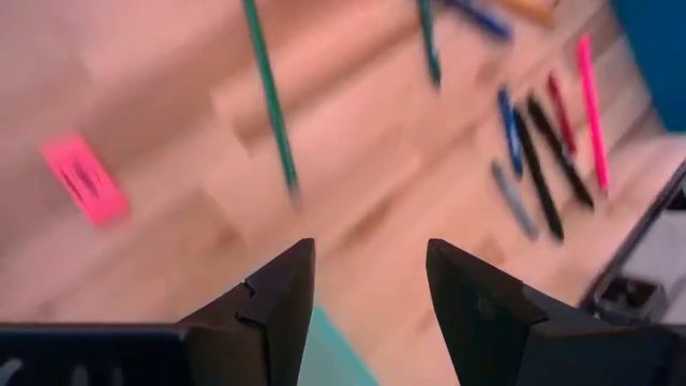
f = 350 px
Question: Measure longest side of the pink eraser seen at [75, 165]. Give it in centimetres.
Answer: 5.6 cm.

Question: Say how far the dark green pencil seen at [274, 108] is from the pink eraser seen at [75, 165]. Give it in centimetres.
Answer: 12.6 cm.

Question: closer to camera: the dark green pencil seen at [274, 108] or the pink eraser seen at [75, 165]?
Answer: The pink eraser.

